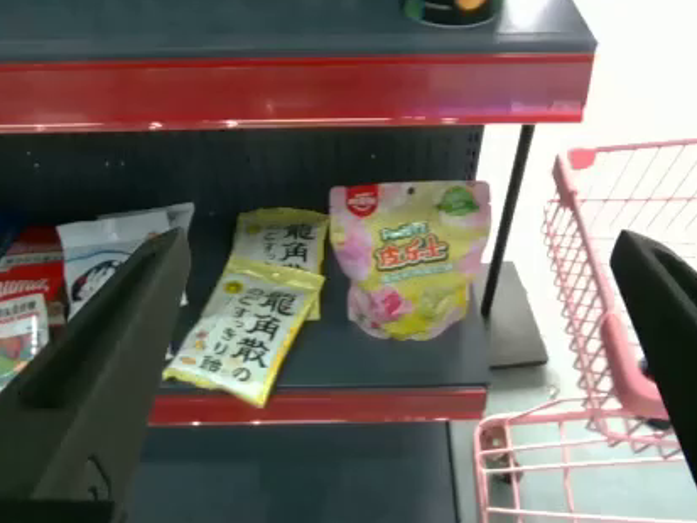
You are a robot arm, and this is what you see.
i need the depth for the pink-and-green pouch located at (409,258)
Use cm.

60.2 centimetres

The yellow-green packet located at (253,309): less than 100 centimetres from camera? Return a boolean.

True

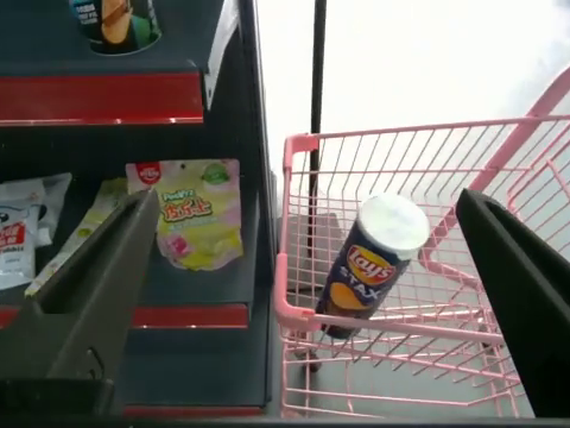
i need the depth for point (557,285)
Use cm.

8.7 centimetres

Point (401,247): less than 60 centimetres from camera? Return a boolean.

True

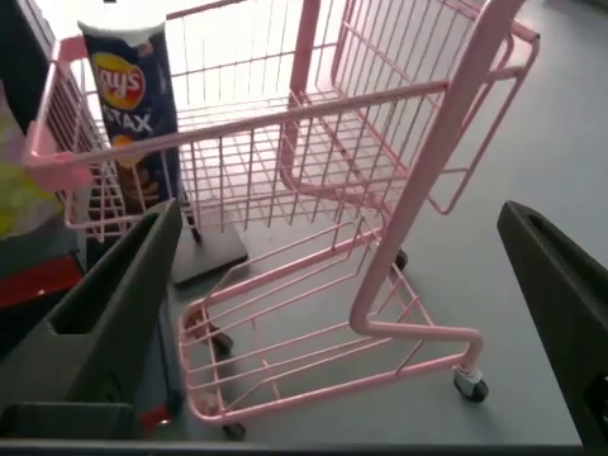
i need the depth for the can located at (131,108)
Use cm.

36.4 centimetres

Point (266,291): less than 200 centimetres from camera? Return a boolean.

True

